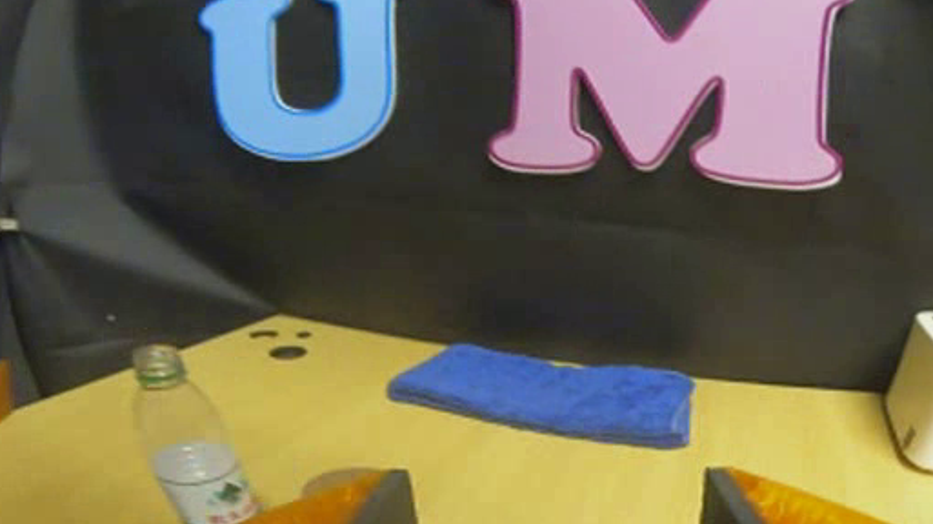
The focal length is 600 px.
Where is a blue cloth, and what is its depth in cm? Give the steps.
Position in the image: (615, 403)
Edges: (398, 375), (689, 412)
Size in the image = √((689 - 398)² + (412 - 375)²) = 293 px
Actual size ≈ 35.8 cm
Distance = focal length × actual size / size in the image = 600 × 35.8 / 293 = 73.3 cm
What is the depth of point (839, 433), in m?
0.65
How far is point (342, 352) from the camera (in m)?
0.86
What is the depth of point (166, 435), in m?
0.31
